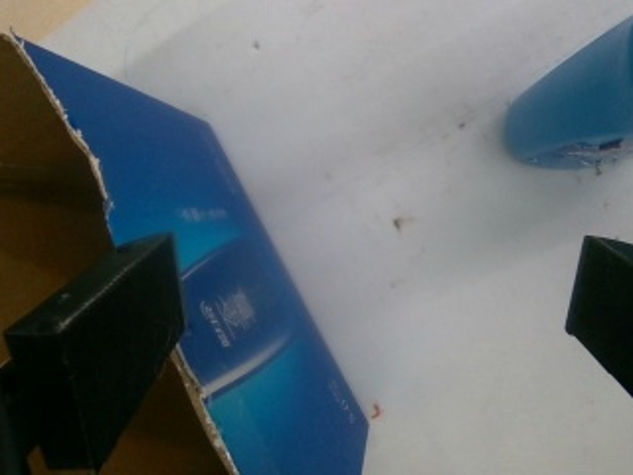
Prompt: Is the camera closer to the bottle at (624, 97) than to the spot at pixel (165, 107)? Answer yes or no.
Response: yes

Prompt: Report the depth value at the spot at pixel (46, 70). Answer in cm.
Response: Estimated at 15.6 centimetres.

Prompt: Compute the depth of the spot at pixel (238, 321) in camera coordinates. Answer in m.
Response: It's about 0.201 metres away.

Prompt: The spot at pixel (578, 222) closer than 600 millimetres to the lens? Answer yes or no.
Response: yes

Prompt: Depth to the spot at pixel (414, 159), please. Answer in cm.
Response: That's 28.4 centimetres.

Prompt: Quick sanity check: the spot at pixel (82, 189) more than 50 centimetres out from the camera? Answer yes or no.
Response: no

